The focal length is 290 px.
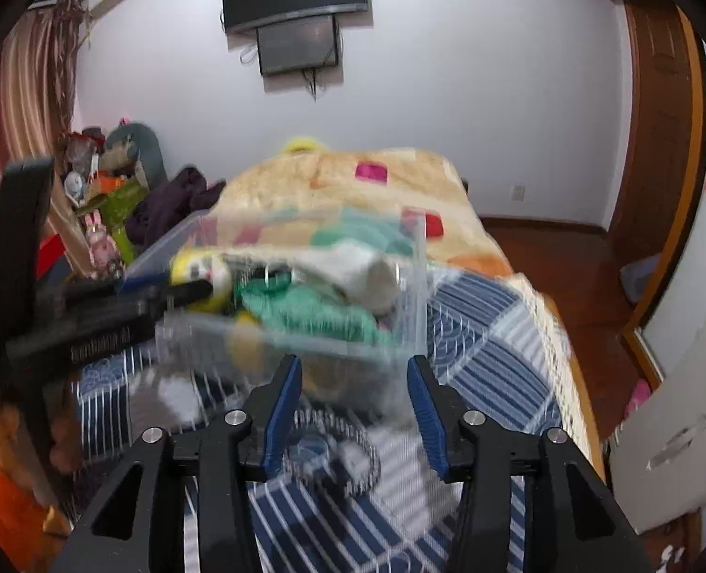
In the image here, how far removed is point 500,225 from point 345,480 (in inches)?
71.98

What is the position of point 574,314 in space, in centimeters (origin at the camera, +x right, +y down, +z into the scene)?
(102.0, 12.2, 104.0)

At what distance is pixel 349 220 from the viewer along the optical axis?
0.28 m

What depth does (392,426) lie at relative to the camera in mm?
170

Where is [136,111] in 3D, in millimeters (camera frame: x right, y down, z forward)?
(-1349, -1116, 1166)

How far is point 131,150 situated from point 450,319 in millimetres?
1857

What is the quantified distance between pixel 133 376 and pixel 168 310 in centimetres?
13.1

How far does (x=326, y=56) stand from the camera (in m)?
1.04

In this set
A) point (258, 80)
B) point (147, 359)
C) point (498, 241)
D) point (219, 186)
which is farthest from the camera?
point (498, 241)

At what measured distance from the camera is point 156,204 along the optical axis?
0.69 metres

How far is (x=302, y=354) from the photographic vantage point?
146 mm

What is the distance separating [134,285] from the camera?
0.531 ft

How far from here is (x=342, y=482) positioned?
0.14 m

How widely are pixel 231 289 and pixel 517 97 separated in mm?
1720

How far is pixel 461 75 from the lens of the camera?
111.2 centimetres

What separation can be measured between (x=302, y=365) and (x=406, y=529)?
113 mm

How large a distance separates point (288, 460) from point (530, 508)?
0.14 meters

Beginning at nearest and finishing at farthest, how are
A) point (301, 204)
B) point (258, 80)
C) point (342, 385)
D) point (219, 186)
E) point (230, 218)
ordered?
point (342, 385), point (230, 218), point (301, 204), point (219, 186), point (258, 80)

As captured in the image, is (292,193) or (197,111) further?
(197,111)

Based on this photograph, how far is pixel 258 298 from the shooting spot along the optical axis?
0.19 meters

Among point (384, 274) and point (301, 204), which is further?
point (301, 204)

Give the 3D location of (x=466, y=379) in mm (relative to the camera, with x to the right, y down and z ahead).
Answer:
(83, 67, 191)

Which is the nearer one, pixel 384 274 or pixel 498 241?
pixel 384 274
